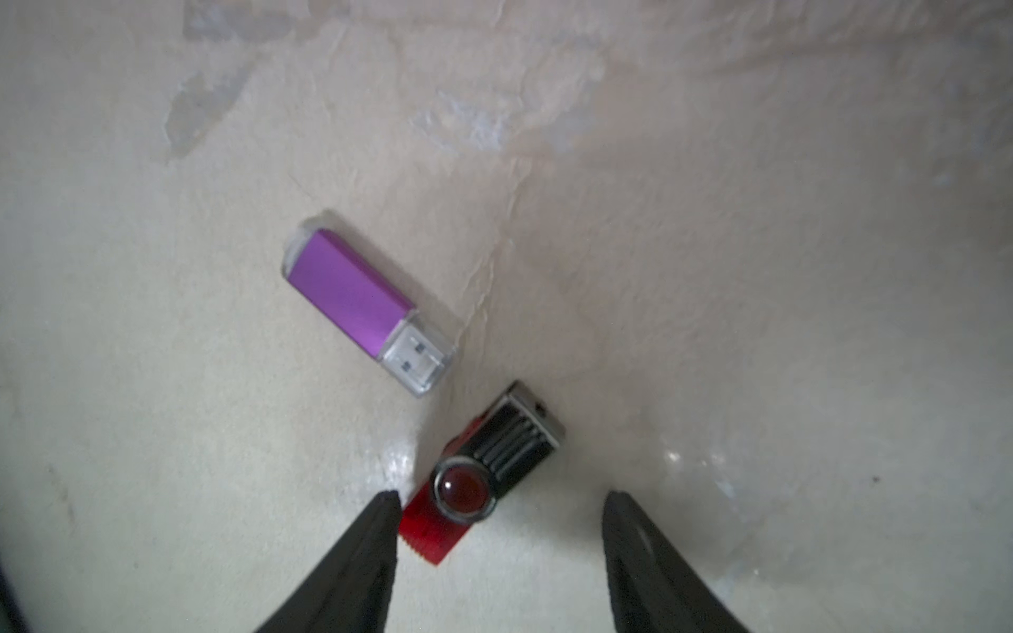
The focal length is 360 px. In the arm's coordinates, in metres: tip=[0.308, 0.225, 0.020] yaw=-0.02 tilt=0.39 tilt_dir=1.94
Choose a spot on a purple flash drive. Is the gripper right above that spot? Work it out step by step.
Purple flash drive: at (325, 269)
Going straight down, the gripper lands at: (507, 496)
Gap right in the picture: about -0.047 m
Gap up in the picture: about 0.061 m
Picture right, in the arm's axes = (cos(yaw), sin(yaw)) = (cos(-0.02), sin(-0.02)) = (1.000, -0.020)
Picture up, in the arm's axes = (-sin(yaw), cos(yaw)) = (0.020, 1.000)
Move = gap right * picture right + gap up * picture up = -0.047 * (1.000, -0.020) + 0.061 * (0.020, 1.000) = (-0.046, 0.062) m
Target = tip + move = (0.308, 0.225) + (-0.046, 0.062) = (0.262, 0.287) m
Distance to move = sqrt((-0.046)^2 + 0.062^2) = 0.077 m
Lined up (within 0.02 m)? 0.077 >= 0.02, so no
